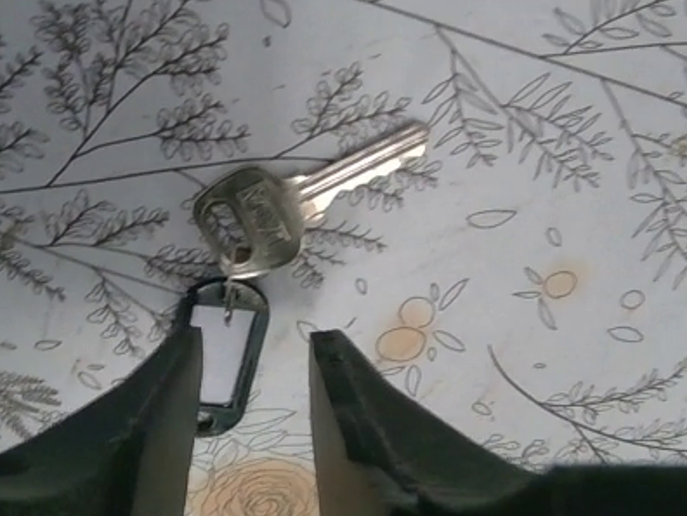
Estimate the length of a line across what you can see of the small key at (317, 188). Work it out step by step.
True size: about 5.3 cm
Edge pixels: (209, 243), (427, 134)
Apparent size = sqrt((427 - 209)^2 + (243 - 134)^2) = 244 px
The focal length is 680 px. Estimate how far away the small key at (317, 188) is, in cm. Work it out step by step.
Distance from the camera = focal length * true size / apparent size = 680 * 5.3 / 244 = 14.8 cm
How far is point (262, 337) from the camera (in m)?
0.162
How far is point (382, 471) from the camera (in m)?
0.072
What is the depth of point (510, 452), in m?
0.195
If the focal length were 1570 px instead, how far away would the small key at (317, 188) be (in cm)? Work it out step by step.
Distance from the camera = focal length * true size / apparent size = 1570 * 5.3 / 244 = 34.1 cm
